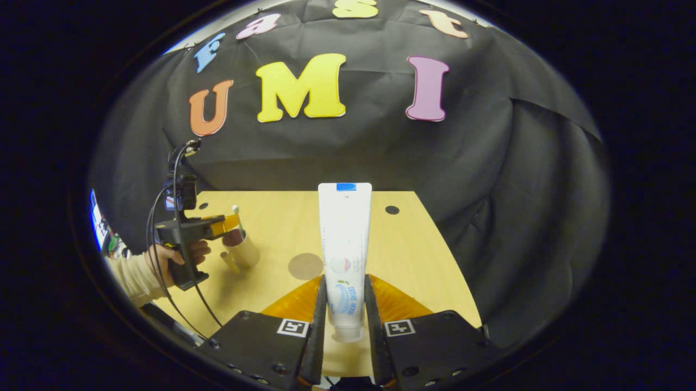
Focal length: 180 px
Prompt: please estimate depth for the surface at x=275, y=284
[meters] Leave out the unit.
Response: 0.350

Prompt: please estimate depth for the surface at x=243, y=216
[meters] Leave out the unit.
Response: 0.582

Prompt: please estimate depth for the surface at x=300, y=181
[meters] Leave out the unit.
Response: 0.736

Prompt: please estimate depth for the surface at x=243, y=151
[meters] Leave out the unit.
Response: 0.656

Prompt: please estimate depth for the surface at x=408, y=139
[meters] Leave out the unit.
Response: 0.588

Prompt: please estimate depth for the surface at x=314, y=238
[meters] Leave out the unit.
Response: 0.505

